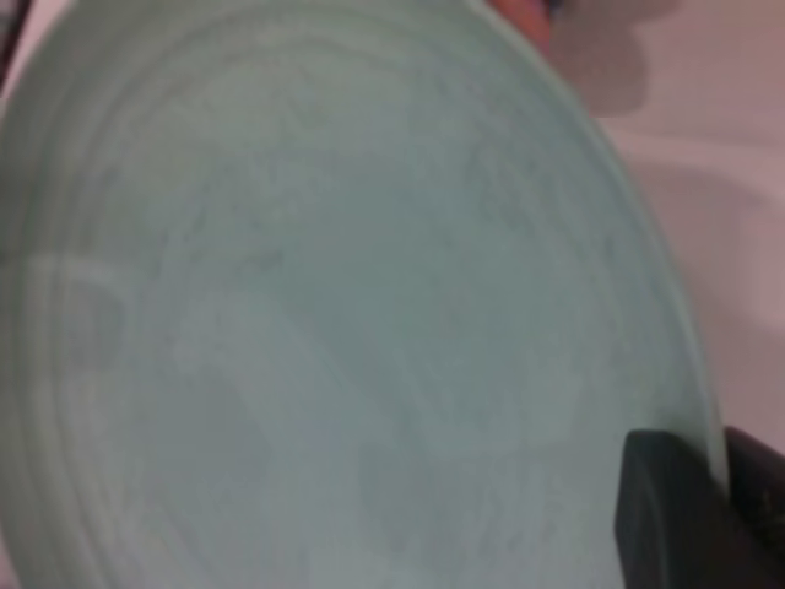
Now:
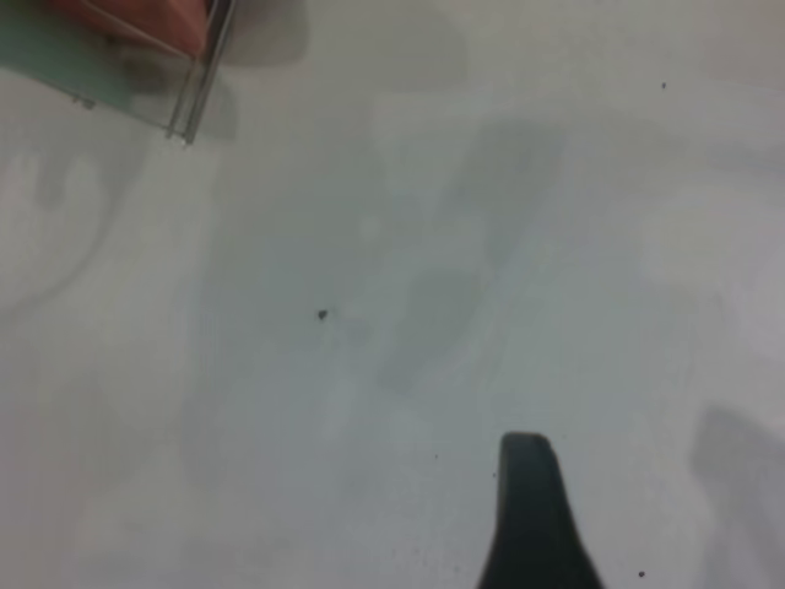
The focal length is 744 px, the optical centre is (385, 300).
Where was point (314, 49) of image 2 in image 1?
[666, 95]
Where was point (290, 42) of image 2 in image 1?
[630, 86]
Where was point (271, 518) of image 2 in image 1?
out of view
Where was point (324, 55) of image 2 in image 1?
[680, 102]
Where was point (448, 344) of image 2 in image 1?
out of view
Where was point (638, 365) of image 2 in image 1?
out of view
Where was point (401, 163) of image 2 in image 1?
out of view
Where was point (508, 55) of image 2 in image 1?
out of view
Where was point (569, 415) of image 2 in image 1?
out of view
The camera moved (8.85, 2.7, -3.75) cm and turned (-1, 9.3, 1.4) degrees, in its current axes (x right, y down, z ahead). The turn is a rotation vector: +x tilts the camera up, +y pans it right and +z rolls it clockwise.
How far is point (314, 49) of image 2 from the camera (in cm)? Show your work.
Match in image 1: (666, 95)
Lens distortion: small
With the camera's turn undone = (666, 95) rotated by (1, -9.3, -1.4) degrees = (531, 85)
Parallax in x = 531 - 314 = 217 px
Pixels from centre = 531 - 385 = 146 px
Depth = (focal length · move right - pixels from centre · move ahead) / parallax = (744 · 8.85 - 146 · (-3.75)) / 217 = (6584.4 - (-547.5)) / 217 = 7131.9 / 217 = 32.9 cm
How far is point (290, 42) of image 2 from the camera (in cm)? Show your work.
Match in image 1: (630, 86)
Lens distortion: small
With the camera's turn undone = (630, 86) rotated by (1, -9.3, -1.4) degrees = (498, 76)
Parallax in x = 498 - 290 = 208 px
Pixels from centre = 498 - 385 = 113 px
Depth = (focal length · move right - pixels from centre · move ahead) / parallax = (744 · 8.85 - 113 · (-3.75)) / 208 = (6584.4 - (-423.75)) / 208 = 7008.15 / 208 = 33.7 cm
